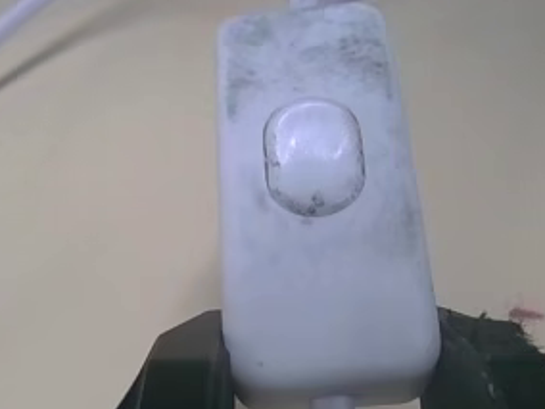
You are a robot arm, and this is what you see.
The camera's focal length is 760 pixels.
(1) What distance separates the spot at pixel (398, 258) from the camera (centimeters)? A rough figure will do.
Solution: 8 cm
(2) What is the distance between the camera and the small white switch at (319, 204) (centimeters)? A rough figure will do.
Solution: 9 cm
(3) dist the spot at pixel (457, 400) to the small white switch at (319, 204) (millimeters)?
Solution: 26 mm
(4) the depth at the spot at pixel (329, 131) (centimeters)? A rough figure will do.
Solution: 9 cm
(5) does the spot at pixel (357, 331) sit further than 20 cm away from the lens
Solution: no
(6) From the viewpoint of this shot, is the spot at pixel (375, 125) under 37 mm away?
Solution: no
